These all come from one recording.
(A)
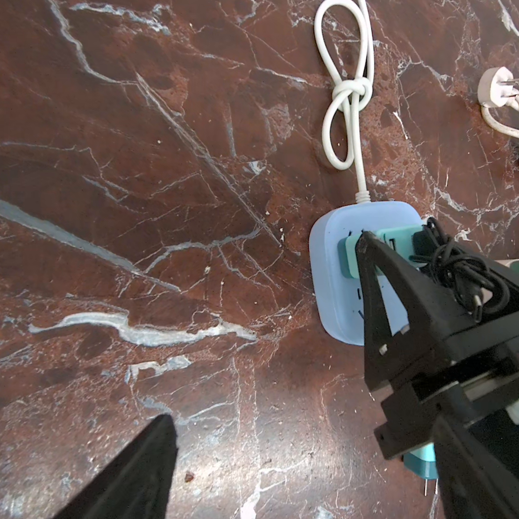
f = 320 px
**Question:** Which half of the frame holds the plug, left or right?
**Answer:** right

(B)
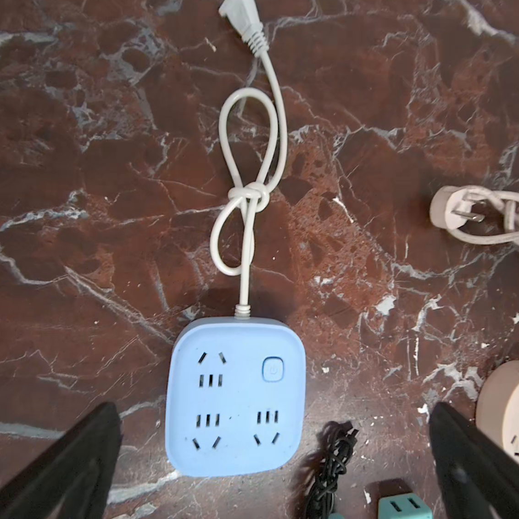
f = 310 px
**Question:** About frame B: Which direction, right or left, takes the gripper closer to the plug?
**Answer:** right

